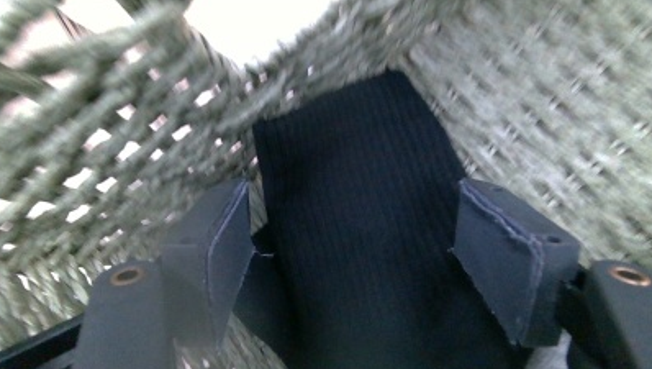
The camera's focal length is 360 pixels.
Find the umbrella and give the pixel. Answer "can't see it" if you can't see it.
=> can't see it
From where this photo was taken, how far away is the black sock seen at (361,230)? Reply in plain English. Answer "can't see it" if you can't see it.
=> The z-distance from the camera to the black sock seen at (361,230) is 0.124 metres.
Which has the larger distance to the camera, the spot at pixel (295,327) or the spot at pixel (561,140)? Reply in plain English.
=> Between the spot at pixel (295,327) and the spot at pixel (561,140), the more distant from the lens is the spot at pixel (561,140).
